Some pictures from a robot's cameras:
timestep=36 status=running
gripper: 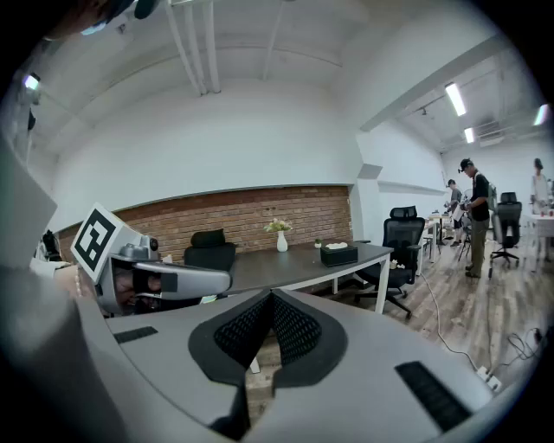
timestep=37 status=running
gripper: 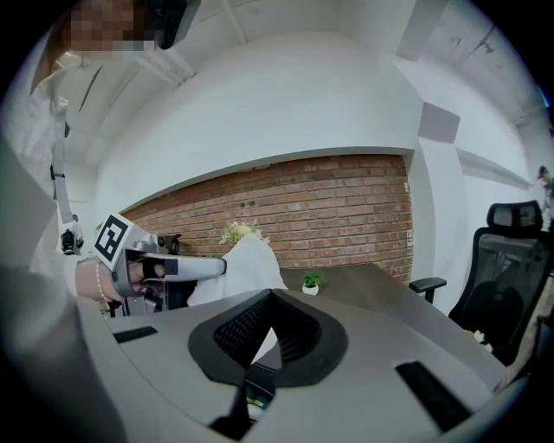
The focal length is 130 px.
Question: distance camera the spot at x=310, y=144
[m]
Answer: 0.62 m or so.

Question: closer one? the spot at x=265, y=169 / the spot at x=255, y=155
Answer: The spot at x=255, y=155 sits closer.

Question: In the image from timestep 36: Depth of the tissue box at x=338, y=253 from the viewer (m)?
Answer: Maybe 0.71 m.

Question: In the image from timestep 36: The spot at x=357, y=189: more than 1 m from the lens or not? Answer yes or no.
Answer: Yes.

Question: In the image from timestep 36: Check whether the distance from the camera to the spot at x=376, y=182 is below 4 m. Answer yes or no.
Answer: Yes.

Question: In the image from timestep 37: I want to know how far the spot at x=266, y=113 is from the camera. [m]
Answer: Approximately 0.65 m.

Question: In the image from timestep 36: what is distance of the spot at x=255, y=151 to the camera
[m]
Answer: Its depth is about 1.22 m.

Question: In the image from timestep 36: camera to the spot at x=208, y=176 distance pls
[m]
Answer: 1.12 m from the camera.

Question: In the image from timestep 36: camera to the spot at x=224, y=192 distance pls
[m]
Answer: The depth is 1.28 m.

